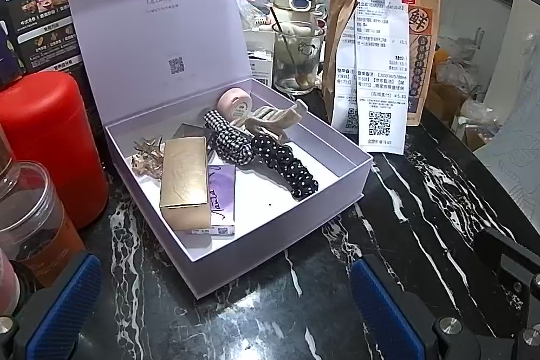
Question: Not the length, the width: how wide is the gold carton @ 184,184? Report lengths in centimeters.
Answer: About 4.5 centimeters, judging by the image.

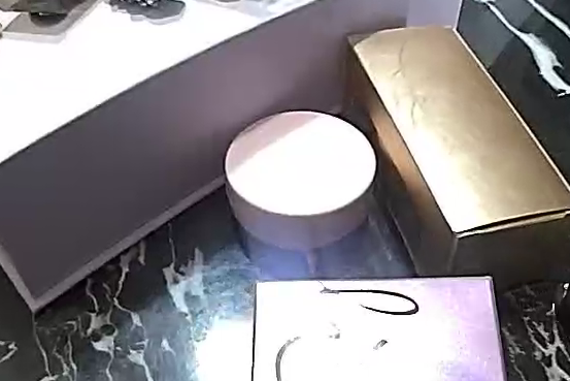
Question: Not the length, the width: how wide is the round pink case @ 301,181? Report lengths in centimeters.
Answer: About 4.8 centimeters, judging by the image.

